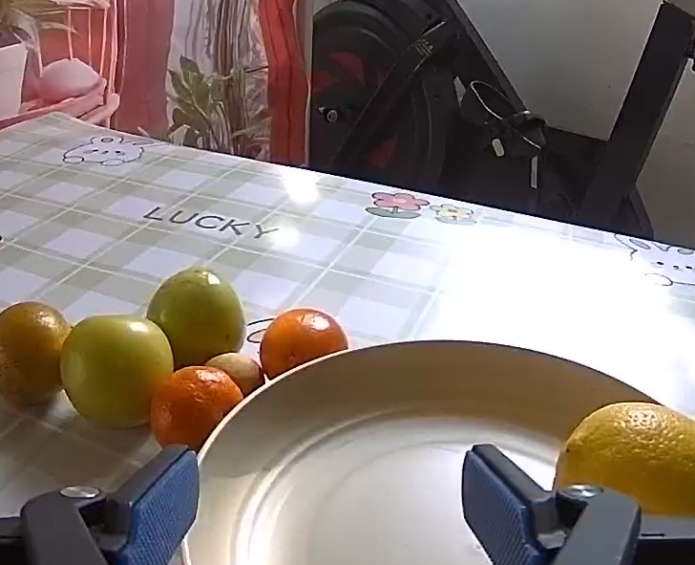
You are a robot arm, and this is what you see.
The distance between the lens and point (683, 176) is 1.249 m.
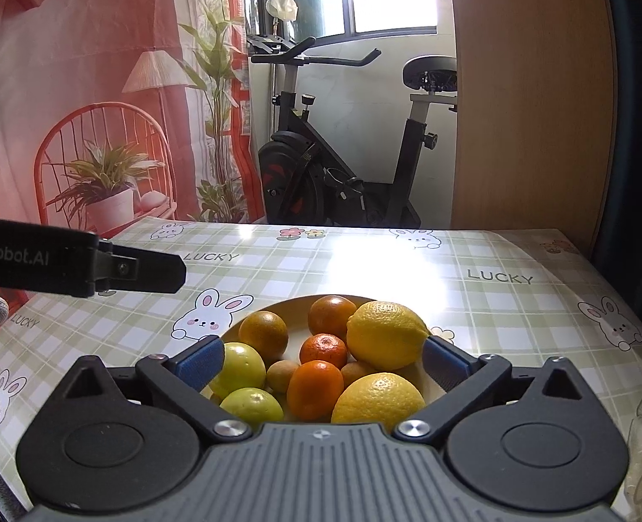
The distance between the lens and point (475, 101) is 0.470 m.
